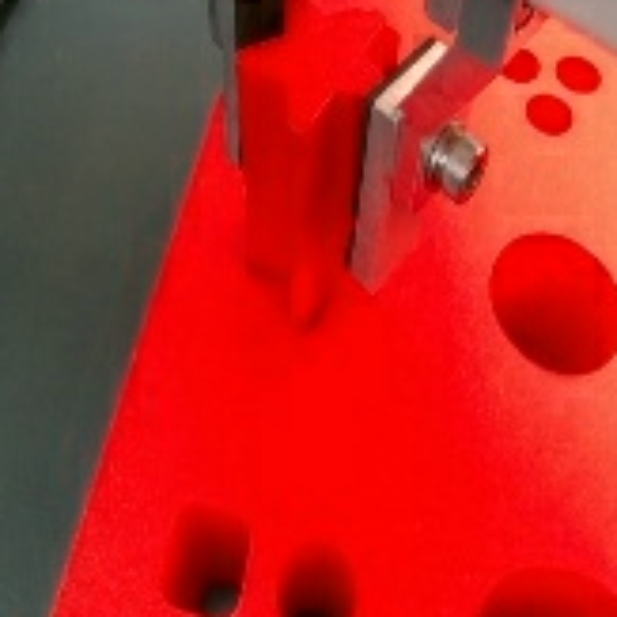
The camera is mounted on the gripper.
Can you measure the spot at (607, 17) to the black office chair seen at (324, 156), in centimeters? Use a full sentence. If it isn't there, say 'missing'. missing
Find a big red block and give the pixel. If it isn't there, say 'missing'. (225, 467)
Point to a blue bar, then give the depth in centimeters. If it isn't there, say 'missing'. missing
